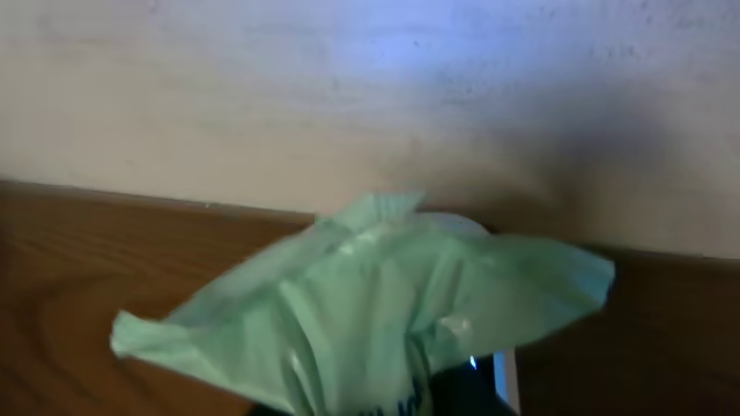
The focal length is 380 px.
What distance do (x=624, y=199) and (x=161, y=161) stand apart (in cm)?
24.9

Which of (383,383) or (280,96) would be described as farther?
(280,96)

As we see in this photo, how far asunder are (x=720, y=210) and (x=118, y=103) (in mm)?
277

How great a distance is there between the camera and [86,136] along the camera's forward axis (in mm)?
233

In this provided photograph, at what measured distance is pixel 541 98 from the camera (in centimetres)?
12.5

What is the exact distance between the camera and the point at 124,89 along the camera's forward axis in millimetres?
182

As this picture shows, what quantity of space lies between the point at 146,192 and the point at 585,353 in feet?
0.995

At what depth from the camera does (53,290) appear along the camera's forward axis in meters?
0.288

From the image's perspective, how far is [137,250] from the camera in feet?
0.962

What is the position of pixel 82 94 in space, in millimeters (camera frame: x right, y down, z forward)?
(-149, -59, 194)

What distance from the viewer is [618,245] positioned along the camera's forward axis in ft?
0.598

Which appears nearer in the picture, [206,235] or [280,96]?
[280,96]

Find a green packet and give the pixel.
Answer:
(370, 306)

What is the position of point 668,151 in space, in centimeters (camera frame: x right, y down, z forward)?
(10.6, -1.9, 13.0)

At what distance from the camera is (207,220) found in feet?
0.963

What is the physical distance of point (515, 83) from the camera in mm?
123

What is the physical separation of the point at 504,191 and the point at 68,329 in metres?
0.305

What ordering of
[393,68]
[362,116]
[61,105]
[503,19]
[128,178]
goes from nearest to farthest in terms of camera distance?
[503,19], [393,68], [362,116], [61,105], [128,178]
